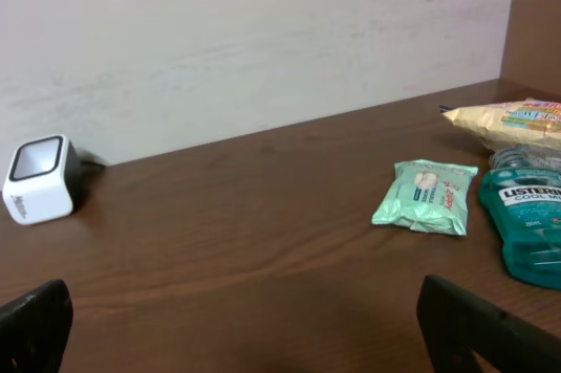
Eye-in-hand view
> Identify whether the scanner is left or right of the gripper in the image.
Left
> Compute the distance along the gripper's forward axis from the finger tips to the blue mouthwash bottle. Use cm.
15.9 cm
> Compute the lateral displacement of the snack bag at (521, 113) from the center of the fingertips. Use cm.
28.6 cm to the right
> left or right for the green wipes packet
Right
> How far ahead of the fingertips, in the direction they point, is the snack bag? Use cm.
27.5 cm
